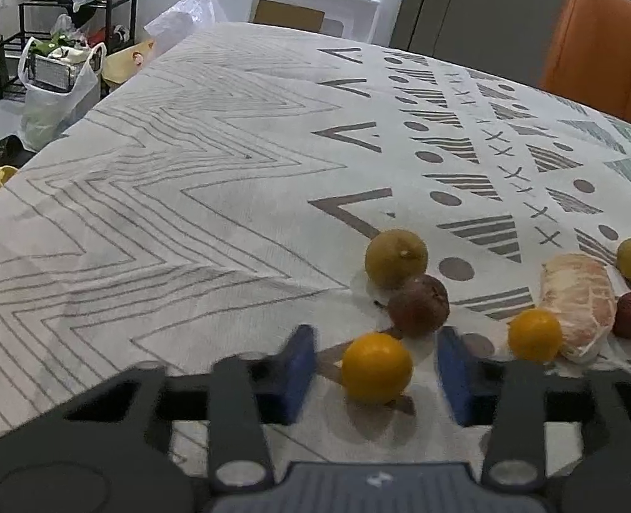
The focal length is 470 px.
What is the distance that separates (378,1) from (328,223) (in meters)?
1.53

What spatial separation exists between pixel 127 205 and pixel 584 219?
27.2cm

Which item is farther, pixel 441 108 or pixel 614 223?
pixel 441 108

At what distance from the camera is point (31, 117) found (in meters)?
1.36

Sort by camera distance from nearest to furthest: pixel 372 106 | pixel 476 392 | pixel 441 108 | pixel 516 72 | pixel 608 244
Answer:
pixel 476 392, pixel 608 244, pixel 372 106, pixel 441 108, pixel 516 72

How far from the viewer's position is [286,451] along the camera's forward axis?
140 millimetres

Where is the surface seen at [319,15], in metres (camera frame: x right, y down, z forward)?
(-0.007, -0.843, 1.487)

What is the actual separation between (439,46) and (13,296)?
169.4 cm

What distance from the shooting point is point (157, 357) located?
15.7 cm

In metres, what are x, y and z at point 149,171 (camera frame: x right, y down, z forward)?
(-0.088, -0.043, 0.231)

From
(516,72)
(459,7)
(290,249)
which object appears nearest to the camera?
(290,249)

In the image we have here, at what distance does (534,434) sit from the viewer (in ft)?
0.22

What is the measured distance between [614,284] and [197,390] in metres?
0.24

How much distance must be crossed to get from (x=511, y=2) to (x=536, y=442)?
175.7cm

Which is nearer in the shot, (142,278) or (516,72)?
(142,278)

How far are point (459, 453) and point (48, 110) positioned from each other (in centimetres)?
161.0

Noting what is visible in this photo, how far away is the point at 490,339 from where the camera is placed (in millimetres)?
191

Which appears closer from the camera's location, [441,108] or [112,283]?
[112,283]

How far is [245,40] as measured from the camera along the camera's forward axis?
40.6 cm

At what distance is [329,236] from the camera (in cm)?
21.5

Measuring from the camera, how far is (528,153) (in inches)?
12.32

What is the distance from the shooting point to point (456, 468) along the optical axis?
0.198 feet

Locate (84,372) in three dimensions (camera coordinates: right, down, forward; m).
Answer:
(-0.083, 0.041, 0.147)
